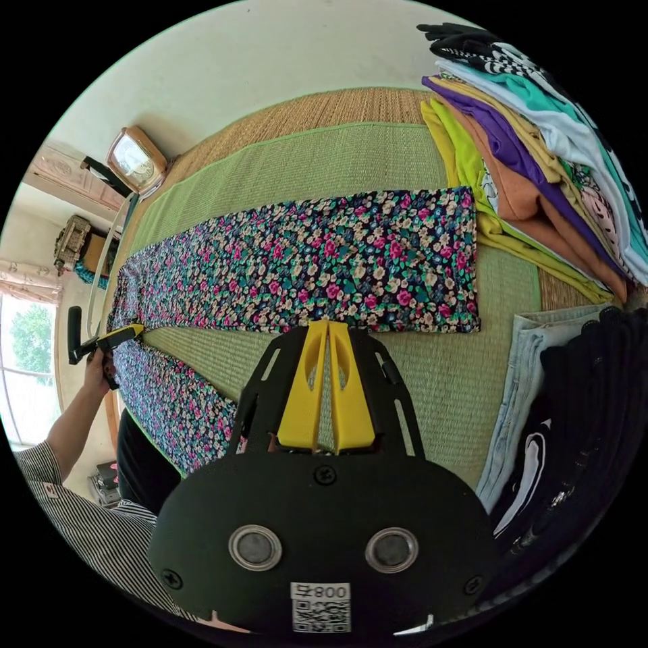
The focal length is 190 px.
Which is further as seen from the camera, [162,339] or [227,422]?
[162,339]

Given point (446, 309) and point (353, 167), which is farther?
point (353, 167)

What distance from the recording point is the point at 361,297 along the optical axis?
5.90 inches

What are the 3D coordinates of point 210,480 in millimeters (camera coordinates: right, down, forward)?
(-34, 43, 39)

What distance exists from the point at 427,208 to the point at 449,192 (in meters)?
0.026

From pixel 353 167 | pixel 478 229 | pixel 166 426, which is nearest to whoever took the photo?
pixel 478 229

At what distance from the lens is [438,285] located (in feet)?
0.430

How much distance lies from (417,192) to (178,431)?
42.5cm

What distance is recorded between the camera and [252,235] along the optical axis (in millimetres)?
194

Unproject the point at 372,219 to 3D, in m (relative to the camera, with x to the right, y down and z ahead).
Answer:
(0.042, -0.100, 0.152)

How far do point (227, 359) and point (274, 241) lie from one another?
0.138m

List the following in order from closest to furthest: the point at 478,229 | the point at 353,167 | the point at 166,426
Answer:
the point at 478,229 < the point at 353,167 < the point at 166,426

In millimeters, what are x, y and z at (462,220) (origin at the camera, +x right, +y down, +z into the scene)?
(111, -90, 115)

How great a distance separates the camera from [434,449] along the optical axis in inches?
4.87

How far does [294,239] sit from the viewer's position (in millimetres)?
176

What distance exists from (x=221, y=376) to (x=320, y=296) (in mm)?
146

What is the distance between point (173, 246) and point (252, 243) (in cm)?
20.9

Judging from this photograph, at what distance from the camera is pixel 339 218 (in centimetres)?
16.2

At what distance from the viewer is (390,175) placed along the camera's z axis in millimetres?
150

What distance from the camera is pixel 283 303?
0.173m

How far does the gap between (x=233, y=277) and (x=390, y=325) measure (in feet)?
0.572

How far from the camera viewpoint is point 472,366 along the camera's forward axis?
122mm
